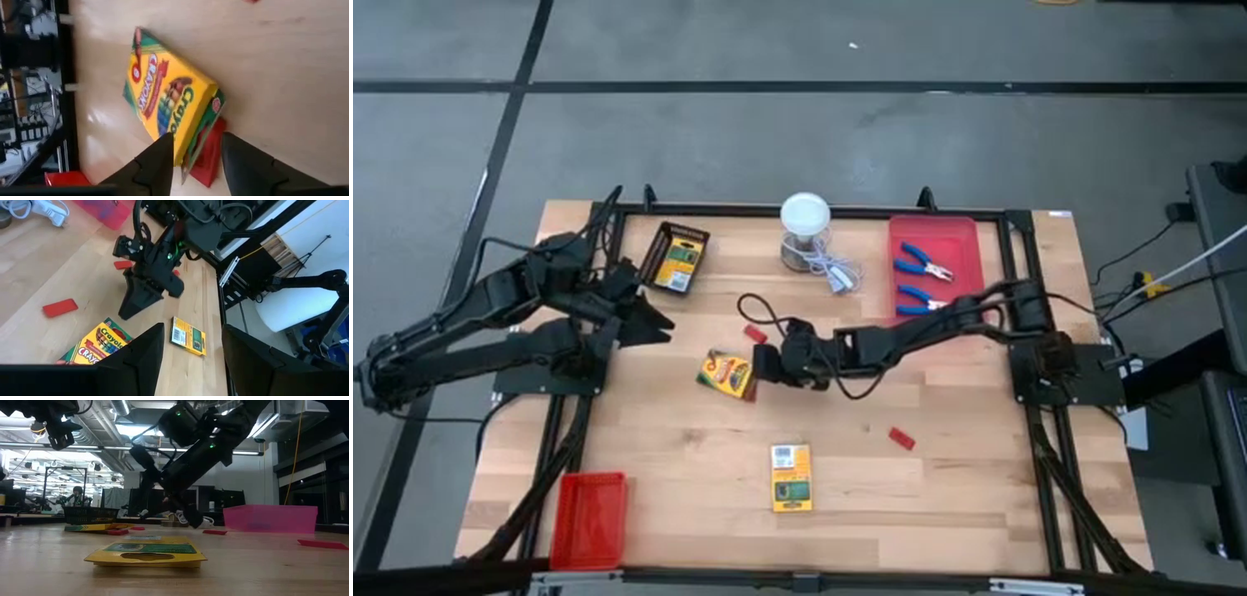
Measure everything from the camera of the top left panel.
whats the distance gripper tips -> the small red block at [208, 160]
Report lengths in cm. Number only.
4
